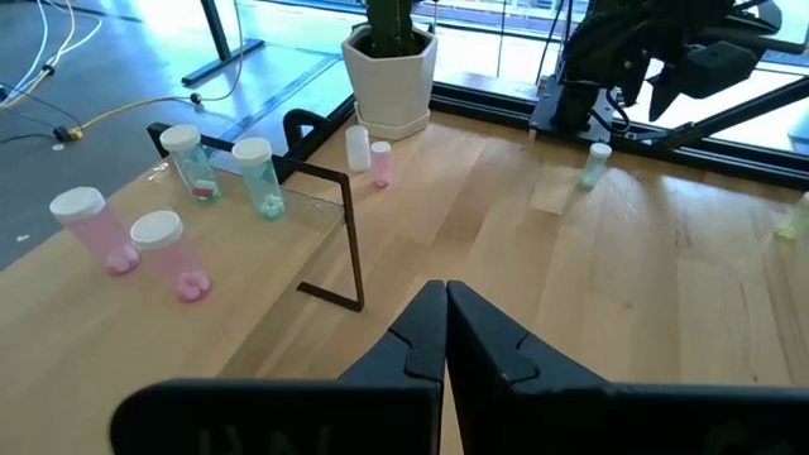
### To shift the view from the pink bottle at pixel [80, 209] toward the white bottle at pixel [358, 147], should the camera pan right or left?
Right

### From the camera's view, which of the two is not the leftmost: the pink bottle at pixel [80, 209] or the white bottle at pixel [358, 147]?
The white bottle

